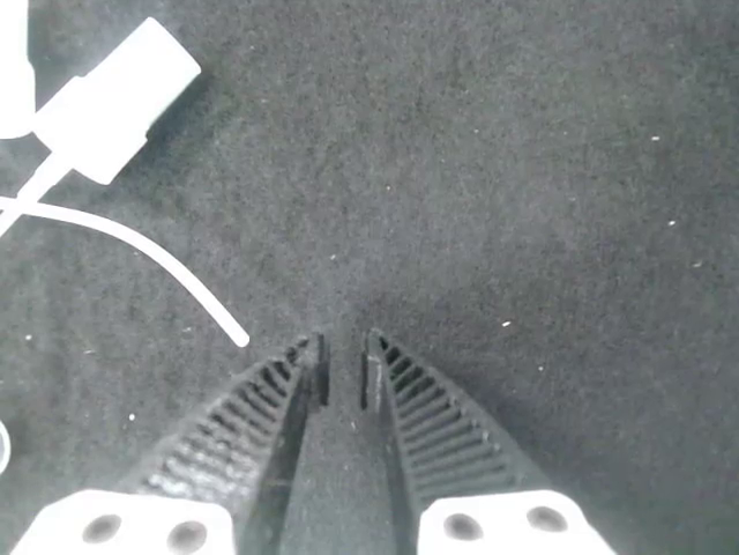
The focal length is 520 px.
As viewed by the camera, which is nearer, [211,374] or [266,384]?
[266,384]

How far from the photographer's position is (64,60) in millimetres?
156

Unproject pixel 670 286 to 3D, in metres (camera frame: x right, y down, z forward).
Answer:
(0.078, 0.002, 0.139)

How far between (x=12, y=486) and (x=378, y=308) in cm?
11.7

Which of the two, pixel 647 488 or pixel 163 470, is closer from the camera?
pixel 163 470

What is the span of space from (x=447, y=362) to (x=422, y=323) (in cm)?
1.3

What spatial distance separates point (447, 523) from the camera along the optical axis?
0.075 meters

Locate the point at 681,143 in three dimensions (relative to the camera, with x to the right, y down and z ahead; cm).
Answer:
(8.2, -3.6, 14.1)

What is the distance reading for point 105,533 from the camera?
0.242 ft

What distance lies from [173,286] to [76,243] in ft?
0.105

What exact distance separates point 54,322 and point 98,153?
0.169ft

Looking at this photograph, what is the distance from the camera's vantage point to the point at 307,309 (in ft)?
0.480

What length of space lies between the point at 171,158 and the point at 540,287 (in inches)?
4.40

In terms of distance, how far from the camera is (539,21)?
0.146m

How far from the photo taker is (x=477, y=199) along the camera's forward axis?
0.145 m

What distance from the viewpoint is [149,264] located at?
15.0 centimetres

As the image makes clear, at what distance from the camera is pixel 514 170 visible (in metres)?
0.144

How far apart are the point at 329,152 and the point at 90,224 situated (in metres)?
0.073

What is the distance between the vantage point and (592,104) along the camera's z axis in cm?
14.4

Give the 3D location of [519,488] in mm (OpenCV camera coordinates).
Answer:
(23, 34, 85)
